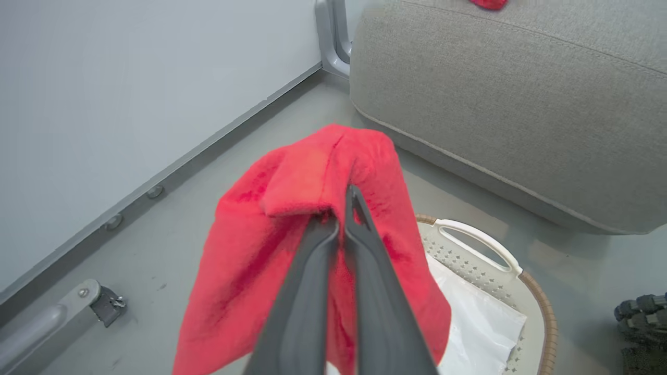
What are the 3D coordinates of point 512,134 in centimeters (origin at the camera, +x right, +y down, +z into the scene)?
(25.7, -6.5, 36.0)

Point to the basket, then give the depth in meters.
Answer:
(536,302), 0.293 meters

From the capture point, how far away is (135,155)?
18.56 inches

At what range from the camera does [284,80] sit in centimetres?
67.1

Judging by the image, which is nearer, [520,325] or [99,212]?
[520,325]

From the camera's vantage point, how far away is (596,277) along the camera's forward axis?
1.396 ft

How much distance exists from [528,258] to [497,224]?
77mm

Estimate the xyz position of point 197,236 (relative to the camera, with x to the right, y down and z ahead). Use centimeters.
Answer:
(-28.6, 12.1, 52.3)

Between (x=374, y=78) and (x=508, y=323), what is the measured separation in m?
0.42

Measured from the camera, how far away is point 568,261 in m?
0.45

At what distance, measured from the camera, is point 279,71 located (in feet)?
2.11

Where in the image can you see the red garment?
[281,239]

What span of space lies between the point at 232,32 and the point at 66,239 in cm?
50.7

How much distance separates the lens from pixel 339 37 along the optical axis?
2.388ft

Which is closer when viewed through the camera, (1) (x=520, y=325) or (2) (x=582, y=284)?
(1) (x=520, y=325)

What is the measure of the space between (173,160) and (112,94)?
175 millimetres

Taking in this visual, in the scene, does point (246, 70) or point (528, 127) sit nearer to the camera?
point (528, 127)

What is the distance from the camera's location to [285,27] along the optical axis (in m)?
0.59

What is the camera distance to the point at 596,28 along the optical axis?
0.27 meters
